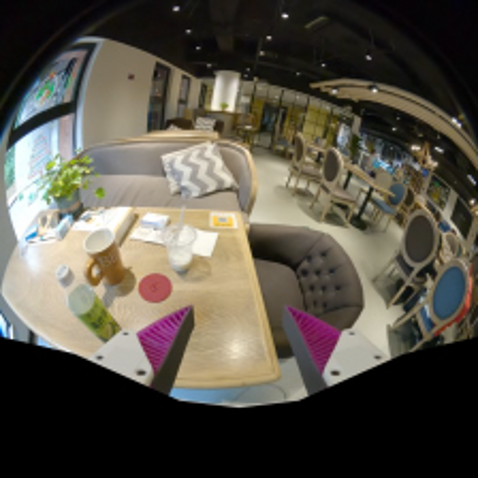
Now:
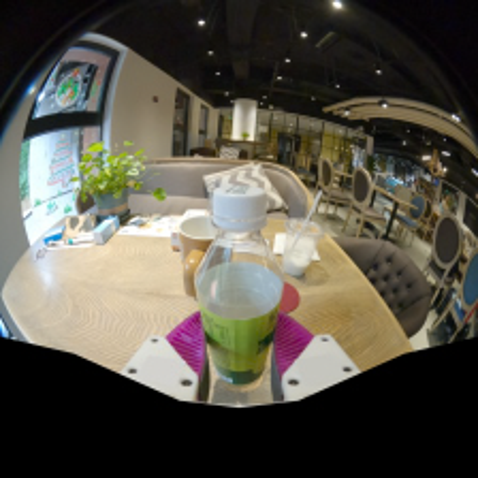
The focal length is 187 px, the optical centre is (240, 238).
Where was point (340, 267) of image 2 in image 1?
[229, 266]
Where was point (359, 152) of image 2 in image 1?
[345, 130]
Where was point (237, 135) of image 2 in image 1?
[216, 105]
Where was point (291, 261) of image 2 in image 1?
[171, 260]
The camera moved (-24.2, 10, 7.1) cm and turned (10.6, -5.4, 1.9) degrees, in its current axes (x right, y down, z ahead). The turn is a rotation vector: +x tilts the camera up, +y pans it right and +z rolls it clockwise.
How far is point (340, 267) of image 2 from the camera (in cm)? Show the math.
Match in image 1: (229, 266)
Lens distortion: too large to triangulate
Depth by eye ≈ 44.0 cm
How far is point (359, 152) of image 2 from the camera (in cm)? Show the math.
Match in image 1: (345, 130)
Lens distortion: too large to triangulate
Depth by eye ≈ 495.4 cm
